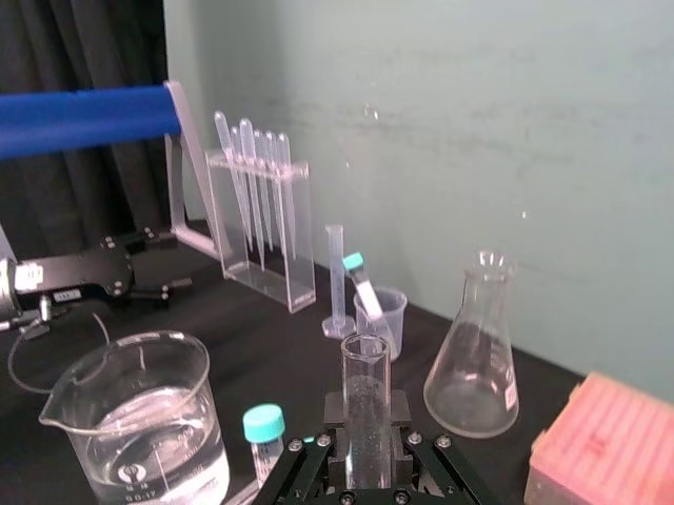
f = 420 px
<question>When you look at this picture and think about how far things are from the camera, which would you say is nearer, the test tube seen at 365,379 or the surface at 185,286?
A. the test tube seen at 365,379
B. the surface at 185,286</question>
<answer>A</answer>
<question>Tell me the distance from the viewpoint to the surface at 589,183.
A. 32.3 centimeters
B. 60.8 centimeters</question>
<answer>B</answer>
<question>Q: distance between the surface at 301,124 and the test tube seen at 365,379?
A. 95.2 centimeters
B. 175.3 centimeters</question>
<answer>A</answer>
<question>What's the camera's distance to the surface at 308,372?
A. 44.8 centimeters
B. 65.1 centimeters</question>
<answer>A</answer>
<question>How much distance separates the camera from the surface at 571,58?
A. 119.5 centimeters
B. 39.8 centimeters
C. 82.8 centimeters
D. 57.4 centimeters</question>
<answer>D</answer>
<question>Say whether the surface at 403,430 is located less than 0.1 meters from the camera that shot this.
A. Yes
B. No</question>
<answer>B</answer>
